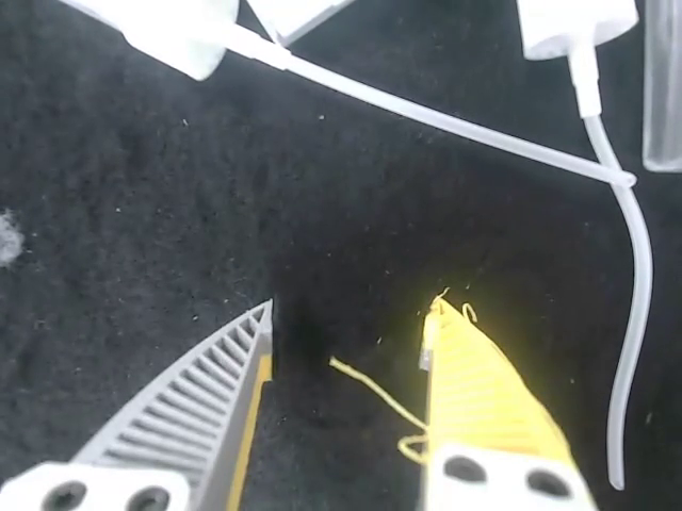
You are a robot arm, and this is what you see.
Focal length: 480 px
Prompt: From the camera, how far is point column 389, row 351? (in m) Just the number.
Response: 0.132

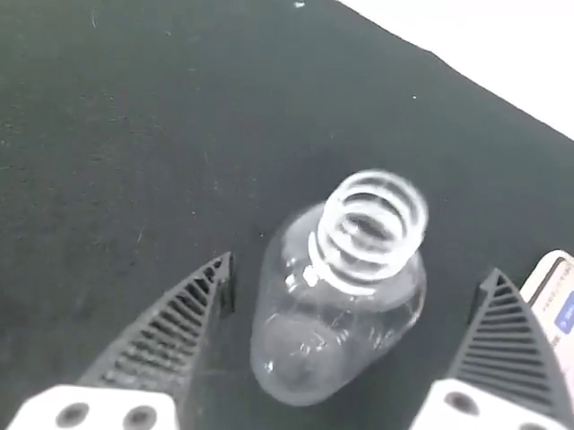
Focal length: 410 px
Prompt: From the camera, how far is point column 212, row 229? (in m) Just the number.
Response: 0.194

